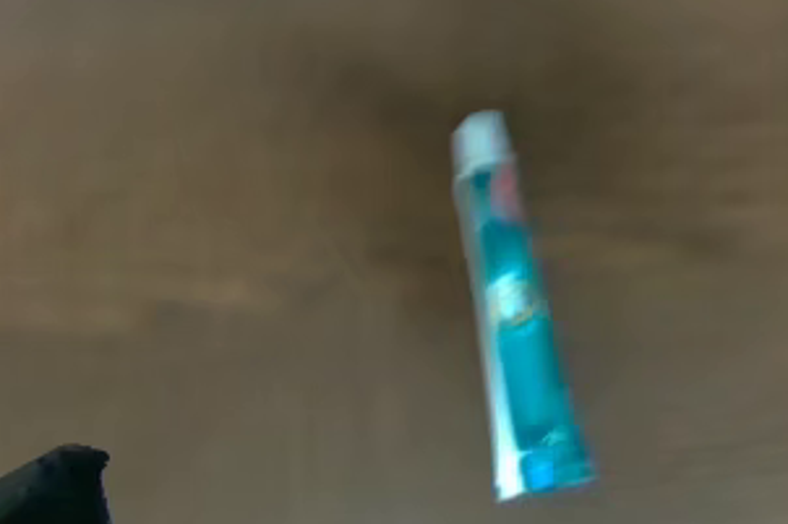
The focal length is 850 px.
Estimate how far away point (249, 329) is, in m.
0.340
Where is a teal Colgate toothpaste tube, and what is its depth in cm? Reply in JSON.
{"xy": [538, 449], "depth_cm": 31.1}
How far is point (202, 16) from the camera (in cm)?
38.7
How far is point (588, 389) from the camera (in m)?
0.327
